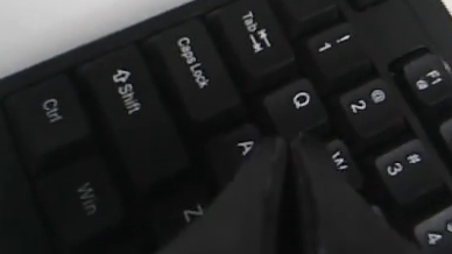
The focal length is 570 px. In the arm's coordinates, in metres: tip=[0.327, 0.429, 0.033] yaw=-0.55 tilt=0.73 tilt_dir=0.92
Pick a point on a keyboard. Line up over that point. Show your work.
Keyboard: at (103, 148)
Spot straight below the gripper: (266, 225)
Gap right in the picture ≈ -0.043 m
Gap up in the picture ≈ 0.017 m
Picture right, in the arm's axes = (cos(yaw), sin(yaw)) = (cos(-0.55), sin(-0.55)) = (0.853, -0.523)
Picture up, in the arm's axes = (-sin(yaw), cos(yaw)) = (0.523, 0.853)
Move = gap right · picture right + gap up · picture up = -0.043 · (0.853, -0.523) + 0.017 · (0.523, 0.853) = (-0.028, 0.037) m
New position = tip + move = (0.327, 0.429) + (-0.028, 0.037) = (0.299, 0.466) m
Distance to move = √((-0.028)² + 0.037²) = 0.046 m
Lined up already (within 0.02 m)? 0.046 ≥ 0.02, so no
